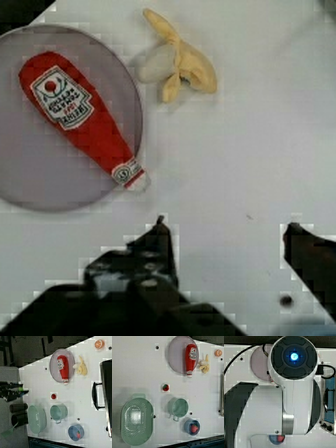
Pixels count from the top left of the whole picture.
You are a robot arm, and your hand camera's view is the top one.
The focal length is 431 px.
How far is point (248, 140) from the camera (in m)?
0.595
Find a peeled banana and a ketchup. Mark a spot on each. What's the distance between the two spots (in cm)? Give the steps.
Peeled banana: pixel (179, 63), depth ~ 55.5 cm
Ketchup: pixel (77, 119), depth ~ 53.2 cm
Offset across the image ~ 14.8 cm
Depth offset = 55.5 - 53.2 = 2.3 cm
Straight-line distance = sqrt(offset across the image**2 + depth offset**2) = sqrt(14.8**2 + 2.3**2) = 15.0 cm
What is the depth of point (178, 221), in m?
0.588
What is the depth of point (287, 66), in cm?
59.5
